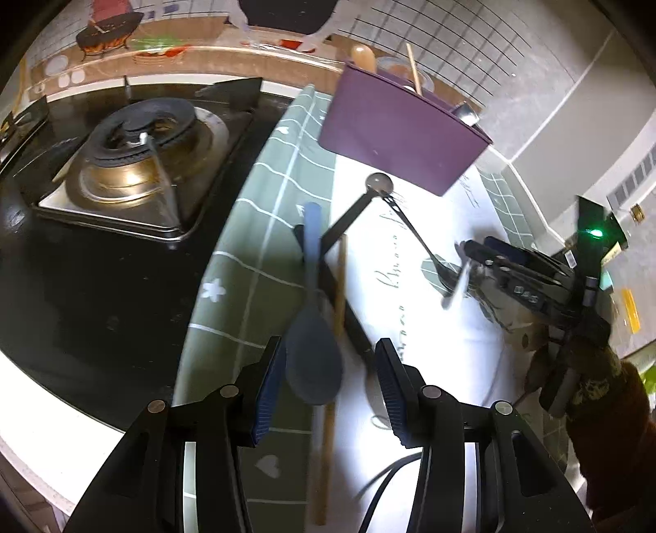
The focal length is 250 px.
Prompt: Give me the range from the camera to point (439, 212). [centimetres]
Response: about 28.0 cm

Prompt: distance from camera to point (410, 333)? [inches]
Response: about 7.3 in

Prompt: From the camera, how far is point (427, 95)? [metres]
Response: about 0.242 m

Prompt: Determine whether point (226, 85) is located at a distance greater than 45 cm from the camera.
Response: no

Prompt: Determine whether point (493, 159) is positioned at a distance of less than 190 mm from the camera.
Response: no

